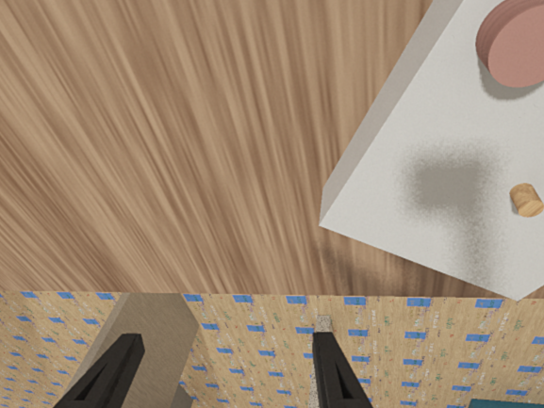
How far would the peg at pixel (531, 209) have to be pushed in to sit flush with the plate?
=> 1.3 centimetres.
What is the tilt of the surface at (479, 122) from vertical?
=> 90°.
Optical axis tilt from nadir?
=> 41°.
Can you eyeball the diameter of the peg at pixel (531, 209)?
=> 1.0 centimetres.
